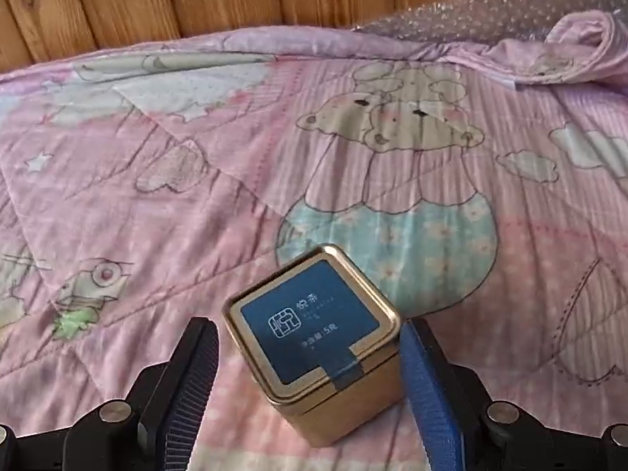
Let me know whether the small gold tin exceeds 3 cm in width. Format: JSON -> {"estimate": true}
